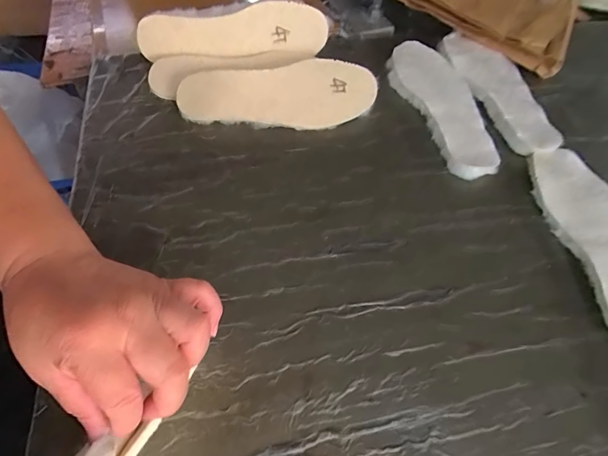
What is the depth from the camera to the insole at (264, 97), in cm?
48.2
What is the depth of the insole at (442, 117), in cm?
51.9
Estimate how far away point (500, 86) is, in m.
0.526
